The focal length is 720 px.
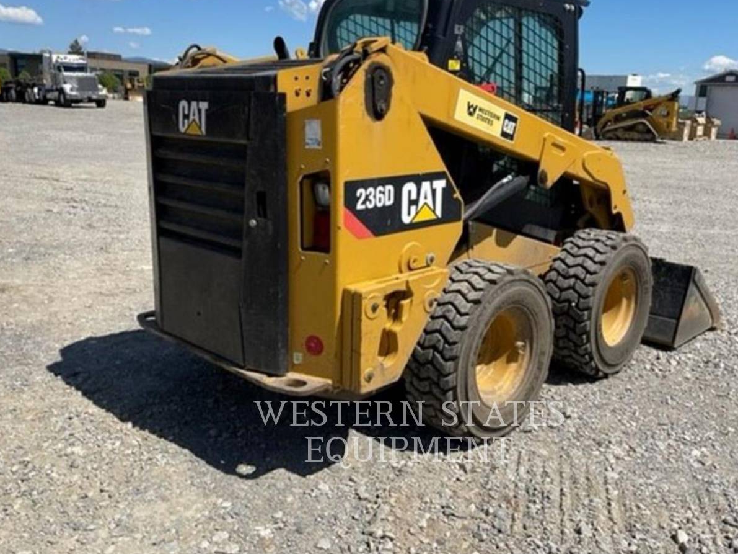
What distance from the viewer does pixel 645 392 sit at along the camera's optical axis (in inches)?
179

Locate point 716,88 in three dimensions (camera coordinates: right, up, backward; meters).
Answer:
(20.36, 11.03, -41.49)

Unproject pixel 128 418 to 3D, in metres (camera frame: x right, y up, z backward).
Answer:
(-1.32, -0.78, -4.05)

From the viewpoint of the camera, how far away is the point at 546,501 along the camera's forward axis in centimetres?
330

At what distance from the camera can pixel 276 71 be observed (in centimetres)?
316

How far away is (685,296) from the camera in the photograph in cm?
526

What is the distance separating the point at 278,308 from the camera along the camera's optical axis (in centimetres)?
334

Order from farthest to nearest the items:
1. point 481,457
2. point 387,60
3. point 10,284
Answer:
point 10,284
point 481,457
point 387,60

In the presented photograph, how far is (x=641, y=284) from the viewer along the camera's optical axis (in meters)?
4.90

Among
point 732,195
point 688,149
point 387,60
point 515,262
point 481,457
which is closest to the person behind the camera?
point 387,60

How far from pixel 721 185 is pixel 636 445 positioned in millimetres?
13990

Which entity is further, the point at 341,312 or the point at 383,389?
the point at 383,389

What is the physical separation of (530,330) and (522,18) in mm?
1865

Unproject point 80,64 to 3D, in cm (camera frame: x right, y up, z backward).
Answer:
(-1529, 1130, -3863)

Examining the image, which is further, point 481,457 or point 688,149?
point 688,149

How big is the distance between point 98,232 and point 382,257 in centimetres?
646

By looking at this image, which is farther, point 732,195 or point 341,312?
point 732,195

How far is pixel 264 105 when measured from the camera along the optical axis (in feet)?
10.3

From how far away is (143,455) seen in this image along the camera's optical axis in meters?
3.68

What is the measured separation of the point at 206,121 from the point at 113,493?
176 centimetres

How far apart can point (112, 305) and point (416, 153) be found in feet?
12.0

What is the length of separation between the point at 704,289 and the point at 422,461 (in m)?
3.02

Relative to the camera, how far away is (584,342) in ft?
14.4
